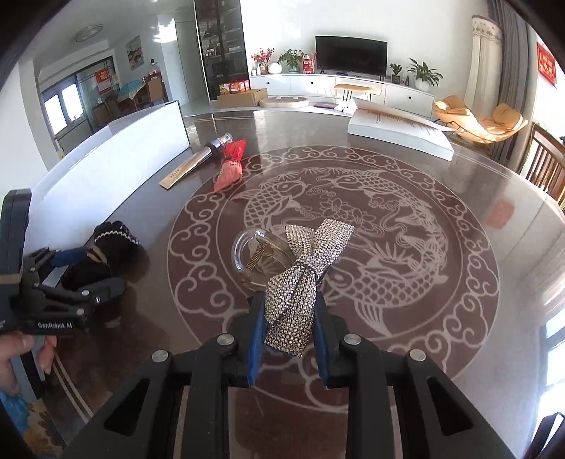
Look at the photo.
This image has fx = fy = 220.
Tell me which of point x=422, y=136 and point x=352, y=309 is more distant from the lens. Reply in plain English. Point x=422, y=136, by depth.
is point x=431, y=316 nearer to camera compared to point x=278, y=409 nope
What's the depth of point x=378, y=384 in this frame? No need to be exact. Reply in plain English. Looks like 0.05 m.
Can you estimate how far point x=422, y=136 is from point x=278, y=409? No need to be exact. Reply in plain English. Around 0.44 m, point to point.
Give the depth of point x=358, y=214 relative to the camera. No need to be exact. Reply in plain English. It's roughly 0.21 m from the lens.
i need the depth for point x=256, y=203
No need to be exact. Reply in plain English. 0.23 m.
